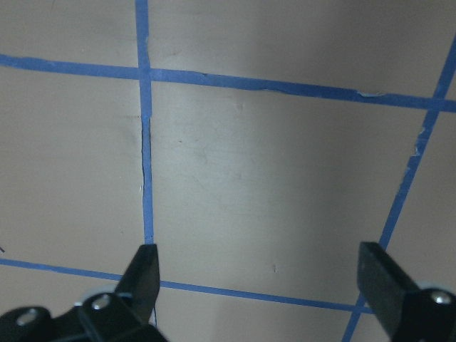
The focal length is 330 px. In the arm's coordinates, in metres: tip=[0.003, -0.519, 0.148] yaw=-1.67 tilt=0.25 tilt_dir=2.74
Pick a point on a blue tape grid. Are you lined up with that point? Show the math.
Blue tape grid: pixel (147, 75)
Spot straight below the gripper: (262, 141)
Gap right in the image ≈ -0.096 m
Gap up in the image ≈ 0.058 m
Image right, in the arm's axes = (cos(yaw), sin(yaw)) = (cos(-1.67), sin(-1.67)) = (-0.099, -0.995)
Image up, in the arm's axes = (-sin(yaw), cos(yaw)) = (0.995, -0.099)
Move = gap right × image right + gap up × image up = -0.096 × (-0.099, -0.995) + 0.058 × (0.995, -0.099) = (0.067, 0.090) m
Goal = tip + move = (0.003, -0.519) + (0.067, 0.090) = (0.070, -0.429) m
Distance to move = √(0.067² + 0.090²) = 0.112 m
Lined up (within 0.02 m)? 0.112 ≥ 0.02, so no
